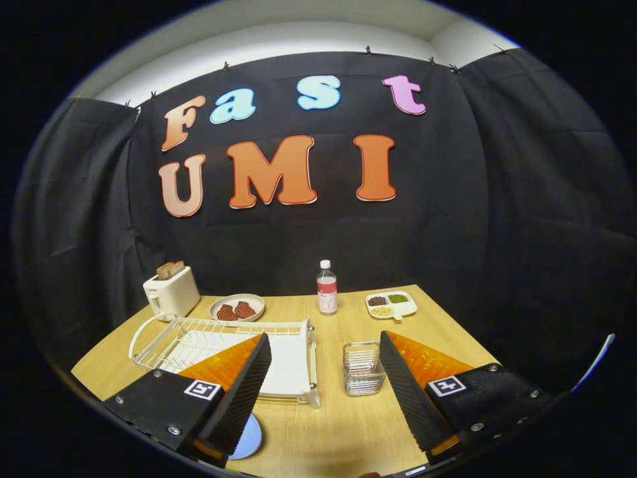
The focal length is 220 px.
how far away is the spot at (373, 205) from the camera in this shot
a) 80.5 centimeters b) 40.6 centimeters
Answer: a
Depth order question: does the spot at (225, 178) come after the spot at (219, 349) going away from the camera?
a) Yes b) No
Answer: a
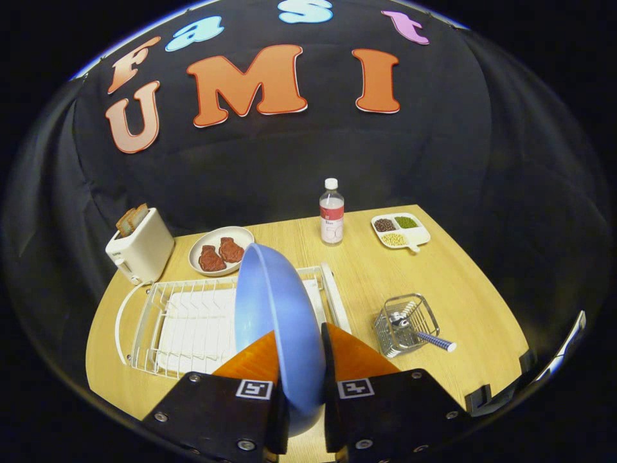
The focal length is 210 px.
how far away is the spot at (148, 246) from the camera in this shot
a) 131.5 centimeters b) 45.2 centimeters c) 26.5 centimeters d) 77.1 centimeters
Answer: b
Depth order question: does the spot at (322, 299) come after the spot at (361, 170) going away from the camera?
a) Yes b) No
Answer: b
